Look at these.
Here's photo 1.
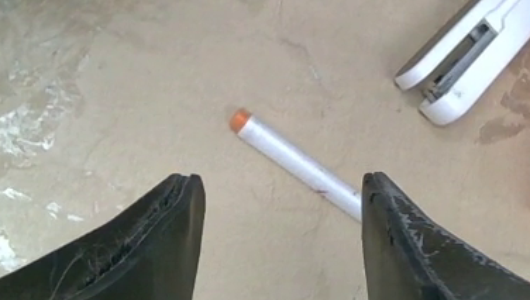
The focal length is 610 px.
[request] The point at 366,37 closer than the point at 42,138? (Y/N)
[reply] N
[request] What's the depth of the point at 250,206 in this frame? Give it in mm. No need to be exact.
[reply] 315 mm
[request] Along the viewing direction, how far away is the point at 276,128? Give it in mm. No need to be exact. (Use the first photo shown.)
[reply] 323 mm
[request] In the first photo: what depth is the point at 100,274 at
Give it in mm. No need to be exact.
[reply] 88 mm
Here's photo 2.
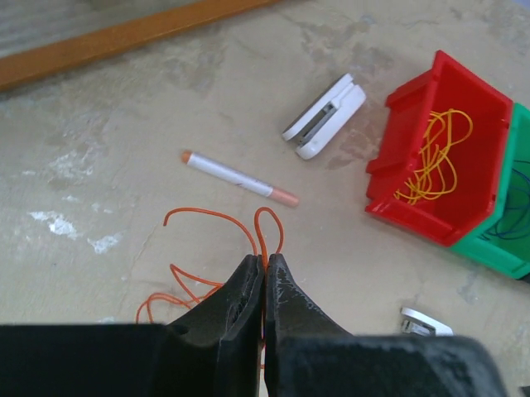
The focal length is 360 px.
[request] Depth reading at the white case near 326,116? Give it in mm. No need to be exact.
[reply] 375 mm
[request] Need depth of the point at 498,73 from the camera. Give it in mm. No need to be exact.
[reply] 504 mm
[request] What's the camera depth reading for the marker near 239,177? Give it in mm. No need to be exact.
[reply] 350 mm
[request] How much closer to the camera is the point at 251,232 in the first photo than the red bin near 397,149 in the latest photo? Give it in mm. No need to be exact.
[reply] 54 mm
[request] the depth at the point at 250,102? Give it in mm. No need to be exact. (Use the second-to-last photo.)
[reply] 322 mm
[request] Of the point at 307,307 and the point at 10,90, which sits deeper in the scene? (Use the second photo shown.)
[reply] the point at 10,90
